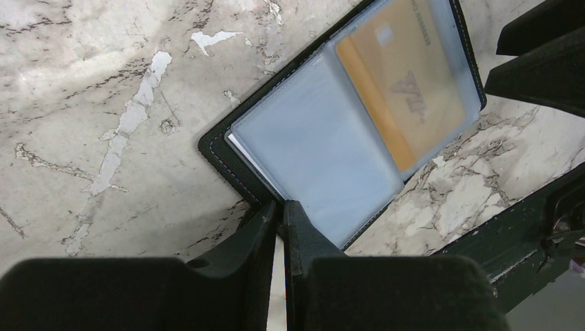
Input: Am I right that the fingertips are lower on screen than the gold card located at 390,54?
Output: yes
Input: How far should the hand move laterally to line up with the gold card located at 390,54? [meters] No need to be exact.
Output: right 0.06 meters
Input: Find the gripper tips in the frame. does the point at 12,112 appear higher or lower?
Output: higher
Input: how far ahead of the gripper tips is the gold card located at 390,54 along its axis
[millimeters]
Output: 61 millimeters
